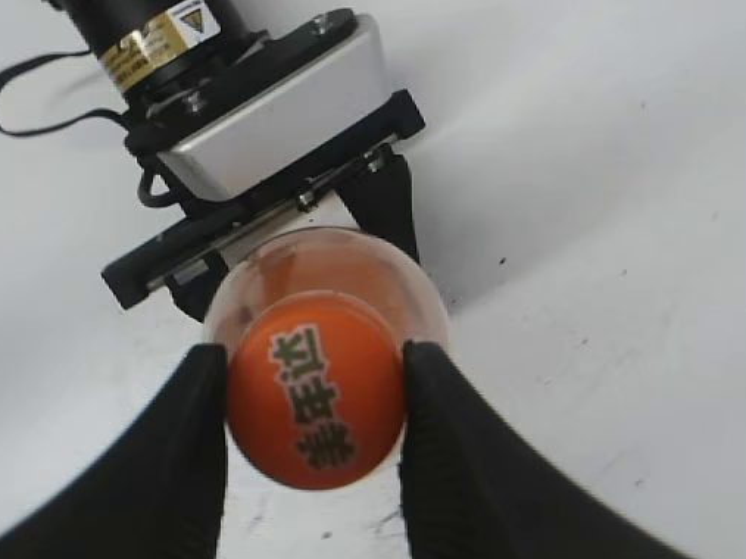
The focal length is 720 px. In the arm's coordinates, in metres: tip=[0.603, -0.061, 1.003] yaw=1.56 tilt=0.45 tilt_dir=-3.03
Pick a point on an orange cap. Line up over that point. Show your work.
Orange cap: pixel (315, 369)
Where the gripper would land: (317, 405)
Offset right in the picture: about 0.001 m
Offset up in the picture: about 0.008 m
Picture right, in the arm's axes = (cos(yaw), sin(yaw)) = (cos(1.56), sin(1.56)) = (0.011, 1.000)
Picture up, in the arm's axes = (-sin(yaw), cos(yaw)) = (-1.000, 0.011)
Move = offset right * picture right + offset up * picture up = 0.001 * (0.011, 1.000) + 0.008 * (-1.000, 0.011) = (-0.008, 0.001) m
Goal = tip + move = (0.603, -0.061) + (-0.008, 0.001) = (0.595, -0.060) m
Distance to move = sqrt((-0.008)^2 + 0.001^2) = 0.008 m
Lined up before moving (within 0.02 m)? 0.008 < 0.02, so yes
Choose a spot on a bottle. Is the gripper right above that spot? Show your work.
Bottle: pixel (315, 317)
Where the gripper would land: (317, 405)
Offset right in the picture: about 0.001 m
Offset up in the picture: about 0.016 m
Picture right, in the arm's axes = (cos(yaw), sin(yaw)) = (cos(1.56), sin(1.56)) = (0.011, 1.000)
Picture up, in the arm's axes = (-sin(yaw), cos(yaw)) = (-1.000, 0.011)
Move = offset right * picture right + offset up * picture up = 0.001 * (0.011, 1.000) + 0.016 * (-1.000, 0.011) = (-0.016, 0.001) m
Goal = tip + move = (0.603, -0.061) + (-0.016, 0.001) = (0.587, -0.060) m
Distance to move = sqrt((-0.016)^2 + 0.001^2) = 0.016 m
Lined up (within 0.02 m)? 0.016 < 0.02, so yes
